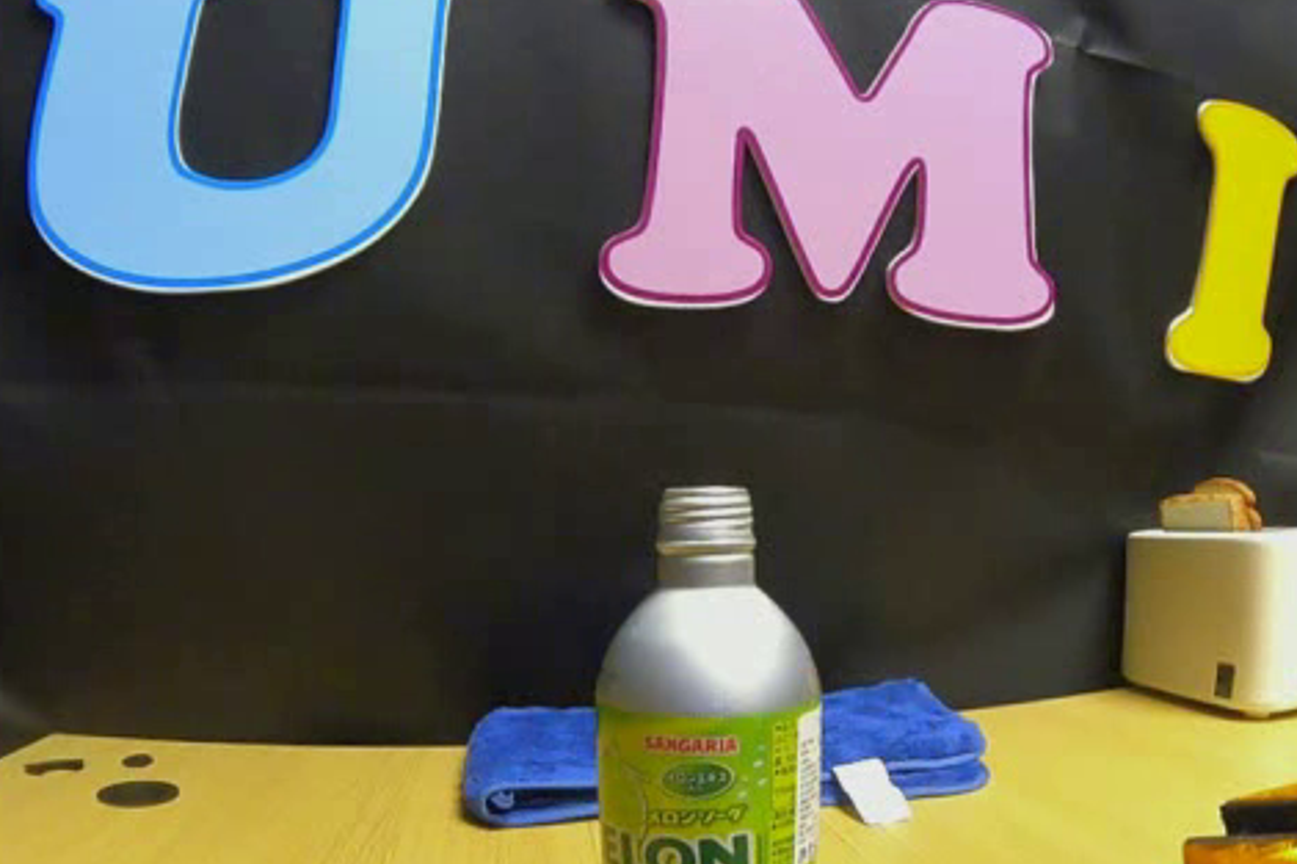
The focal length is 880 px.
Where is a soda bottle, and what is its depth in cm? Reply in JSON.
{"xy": [705, 818], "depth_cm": 21.9}
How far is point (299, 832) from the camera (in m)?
0.433
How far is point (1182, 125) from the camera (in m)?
0.622
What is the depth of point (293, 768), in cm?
53.7
